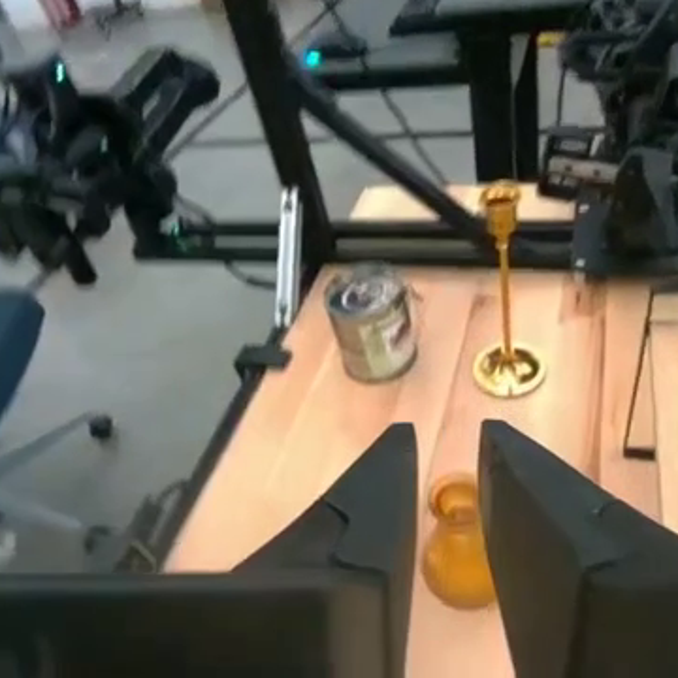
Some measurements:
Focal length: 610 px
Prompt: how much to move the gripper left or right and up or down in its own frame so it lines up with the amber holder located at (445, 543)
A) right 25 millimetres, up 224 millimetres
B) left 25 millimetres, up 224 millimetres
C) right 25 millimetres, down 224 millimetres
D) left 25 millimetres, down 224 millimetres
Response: C

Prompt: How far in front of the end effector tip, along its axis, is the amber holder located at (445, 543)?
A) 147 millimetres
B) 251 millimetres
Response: B

